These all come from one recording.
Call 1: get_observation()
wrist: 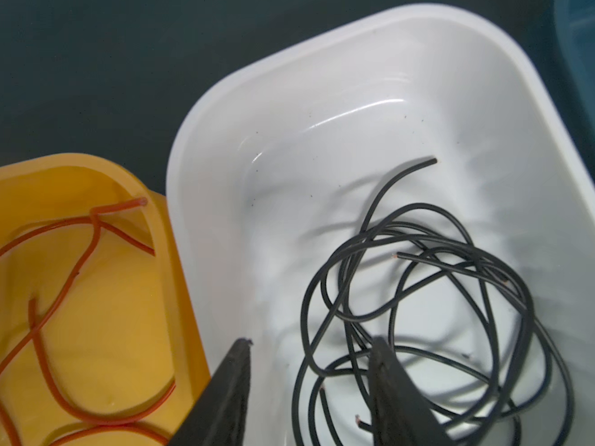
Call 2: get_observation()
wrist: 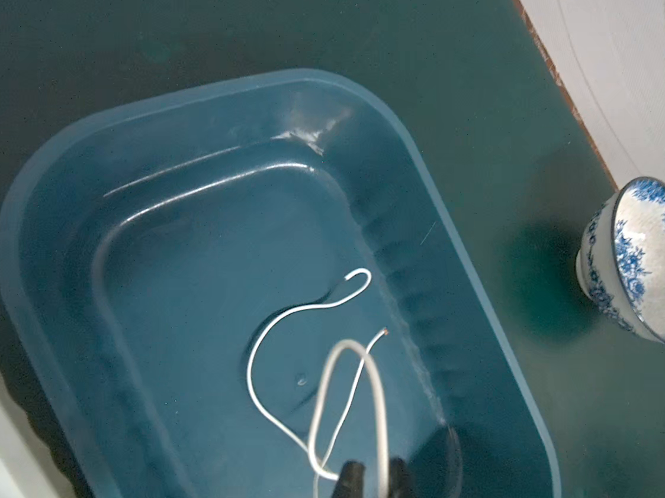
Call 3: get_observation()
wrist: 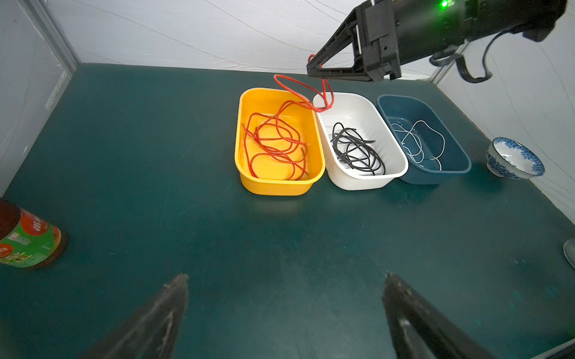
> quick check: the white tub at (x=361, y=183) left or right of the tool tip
right
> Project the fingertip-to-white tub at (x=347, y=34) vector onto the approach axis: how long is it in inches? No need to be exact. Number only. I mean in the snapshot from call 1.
3
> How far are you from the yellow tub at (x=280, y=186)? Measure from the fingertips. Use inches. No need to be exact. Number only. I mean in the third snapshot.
10
